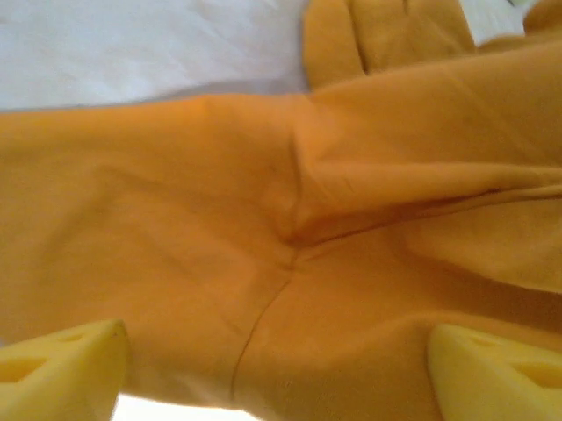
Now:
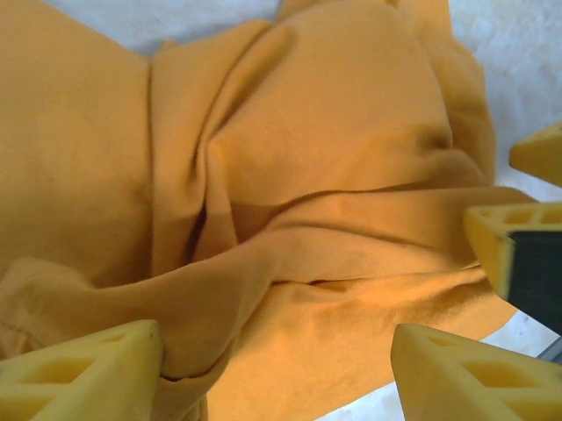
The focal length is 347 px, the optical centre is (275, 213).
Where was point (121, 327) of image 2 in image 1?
on the gripper
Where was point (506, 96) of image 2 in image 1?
hidden
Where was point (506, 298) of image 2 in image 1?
moved
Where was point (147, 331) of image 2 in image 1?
on the gripper
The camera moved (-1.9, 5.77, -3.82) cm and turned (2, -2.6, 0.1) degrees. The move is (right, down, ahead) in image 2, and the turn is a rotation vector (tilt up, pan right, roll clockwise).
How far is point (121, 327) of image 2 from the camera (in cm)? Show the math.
In image 1: it moves with the camera, so can't triangulate
Estimated depth ≈ 8.5 cm
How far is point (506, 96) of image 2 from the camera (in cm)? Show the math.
In image 1: hidden, so can't triangulate
Estimated depth ≈ 35.1 cm
